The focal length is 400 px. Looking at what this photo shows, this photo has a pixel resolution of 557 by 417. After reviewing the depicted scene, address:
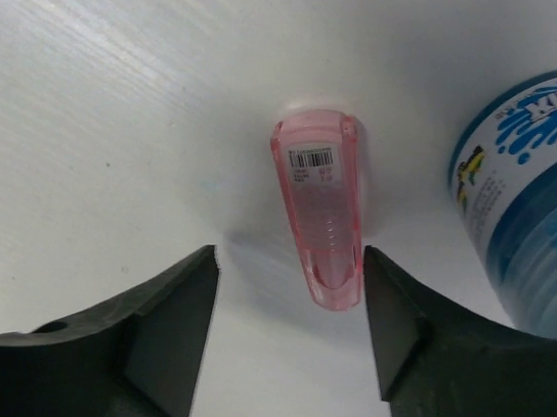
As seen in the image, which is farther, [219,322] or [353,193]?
[219,322]

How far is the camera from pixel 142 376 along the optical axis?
3.28 inches

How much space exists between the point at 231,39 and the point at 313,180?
0.047 metres

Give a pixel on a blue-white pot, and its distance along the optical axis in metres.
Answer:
(542, 217), 0.083 metres

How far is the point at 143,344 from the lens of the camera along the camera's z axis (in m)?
0.083

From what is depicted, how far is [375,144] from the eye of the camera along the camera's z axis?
0.131 meters

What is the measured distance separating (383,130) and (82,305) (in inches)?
6.07

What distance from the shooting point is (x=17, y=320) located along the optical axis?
0.199 meters

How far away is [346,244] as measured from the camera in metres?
0.133

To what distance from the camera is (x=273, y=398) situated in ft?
0.733

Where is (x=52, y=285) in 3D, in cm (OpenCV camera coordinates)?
(-9.9, 3.4, 18.3)

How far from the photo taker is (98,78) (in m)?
0.126

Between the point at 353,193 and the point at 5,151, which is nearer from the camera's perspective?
the point at 353,193

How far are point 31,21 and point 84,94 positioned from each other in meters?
0.023

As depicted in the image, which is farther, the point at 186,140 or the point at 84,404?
the point at 186,140

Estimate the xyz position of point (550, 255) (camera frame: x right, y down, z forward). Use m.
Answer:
(0.056, 0.010, 0.078)

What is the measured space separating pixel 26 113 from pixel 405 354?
136 mm

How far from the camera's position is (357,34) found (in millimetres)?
112
